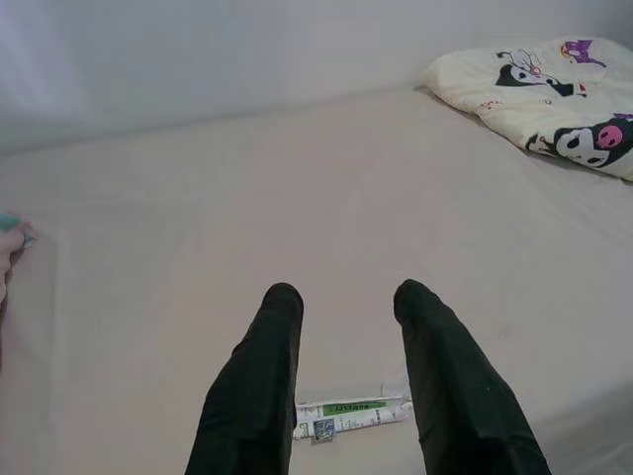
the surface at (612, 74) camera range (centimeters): 105.4
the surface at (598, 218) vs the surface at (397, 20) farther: surface at (397, 20)
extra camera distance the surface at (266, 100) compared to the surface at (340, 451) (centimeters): 55.5
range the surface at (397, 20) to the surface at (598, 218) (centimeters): 63.9
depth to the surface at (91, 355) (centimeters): 53.8
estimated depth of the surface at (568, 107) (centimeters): 88.4
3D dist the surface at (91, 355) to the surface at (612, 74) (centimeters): 133.0
